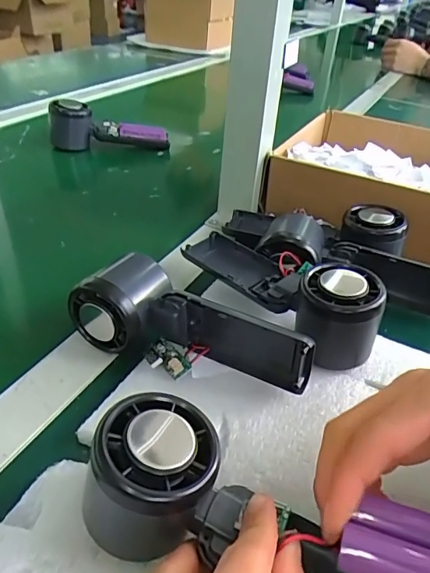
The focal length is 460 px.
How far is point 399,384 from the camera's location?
21.4cm

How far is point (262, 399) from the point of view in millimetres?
291

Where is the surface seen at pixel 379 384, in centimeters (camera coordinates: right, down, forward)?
(11.1, 6.6, 31.0)

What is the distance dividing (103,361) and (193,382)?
0.227 ft

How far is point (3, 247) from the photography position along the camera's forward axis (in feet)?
2.492

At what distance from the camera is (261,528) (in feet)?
0.592

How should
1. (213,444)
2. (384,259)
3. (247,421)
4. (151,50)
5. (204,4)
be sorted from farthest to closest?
(151,50) > (204,4) > (384,259) > (247,421) > (213,444)

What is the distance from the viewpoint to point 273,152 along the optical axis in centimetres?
47.4

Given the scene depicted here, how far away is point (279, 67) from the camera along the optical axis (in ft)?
1.367

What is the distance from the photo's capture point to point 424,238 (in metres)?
0.422

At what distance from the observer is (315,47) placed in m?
2.246

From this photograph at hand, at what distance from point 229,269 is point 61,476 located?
202 mm

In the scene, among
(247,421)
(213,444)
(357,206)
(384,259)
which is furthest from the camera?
(357,206)

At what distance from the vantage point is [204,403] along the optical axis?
0.288 meters

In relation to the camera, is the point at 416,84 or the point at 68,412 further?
the point at 416,84

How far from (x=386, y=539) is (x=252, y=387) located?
5.15 inches

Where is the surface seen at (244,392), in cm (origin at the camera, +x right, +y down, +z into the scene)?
(1.9, 6.8, 29.5)

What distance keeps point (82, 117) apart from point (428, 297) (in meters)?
0.492

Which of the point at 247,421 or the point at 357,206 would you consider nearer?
the point at 247,421

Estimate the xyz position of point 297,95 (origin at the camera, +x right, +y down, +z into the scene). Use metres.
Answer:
(0.181, -0.417, 1.004)

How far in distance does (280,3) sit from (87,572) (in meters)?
0.409

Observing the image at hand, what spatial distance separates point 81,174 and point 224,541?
57.7 centimetres

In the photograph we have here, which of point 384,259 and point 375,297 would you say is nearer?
point 375,297
